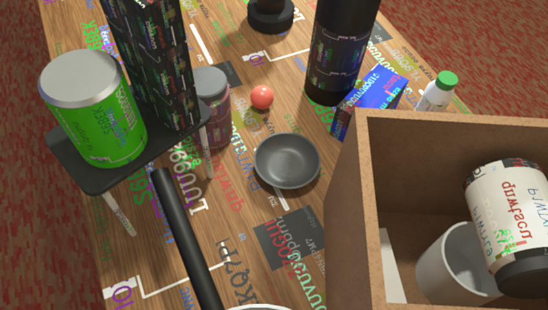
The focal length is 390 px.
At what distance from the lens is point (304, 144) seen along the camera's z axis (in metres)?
0.618

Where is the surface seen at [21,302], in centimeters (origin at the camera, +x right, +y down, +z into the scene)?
(-82.1, 48.0, 127.3)

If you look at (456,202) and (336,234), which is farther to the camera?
(456,202)

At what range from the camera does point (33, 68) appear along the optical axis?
6.008 ft

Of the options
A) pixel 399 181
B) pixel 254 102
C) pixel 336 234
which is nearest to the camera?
pixel 336 234

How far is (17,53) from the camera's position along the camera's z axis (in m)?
1.876

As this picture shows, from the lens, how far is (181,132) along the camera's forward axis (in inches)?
17.88

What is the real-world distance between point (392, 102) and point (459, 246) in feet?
0.764

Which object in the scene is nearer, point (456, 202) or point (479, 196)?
point (479, 196)

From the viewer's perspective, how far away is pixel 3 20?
2001 millimetres

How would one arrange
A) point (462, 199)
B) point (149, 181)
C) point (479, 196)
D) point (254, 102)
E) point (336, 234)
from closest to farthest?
point (479, 196) → point (336, 234) → point (462, 199) → point (149, 181) → point (254, 102)

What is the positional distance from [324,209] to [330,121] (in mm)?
172

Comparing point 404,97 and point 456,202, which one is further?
point 404,97

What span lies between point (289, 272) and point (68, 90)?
0.344 m

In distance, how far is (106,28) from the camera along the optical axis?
2.520 ft

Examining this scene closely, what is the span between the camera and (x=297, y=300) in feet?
1.652

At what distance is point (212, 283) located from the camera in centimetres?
39.8

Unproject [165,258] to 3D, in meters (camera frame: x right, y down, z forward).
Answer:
(-0.146, 0.139, 0.527)

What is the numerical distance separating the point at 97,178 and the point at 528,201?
0.439m

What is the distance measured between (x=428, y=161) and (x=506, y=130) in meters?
0.087

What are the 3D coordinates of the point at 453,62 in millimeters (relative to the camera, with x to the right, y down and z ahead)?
(904, -462, 1965)

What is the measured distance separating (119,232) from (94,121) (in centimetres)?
23.5

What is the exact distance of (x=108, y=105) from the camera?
356mm
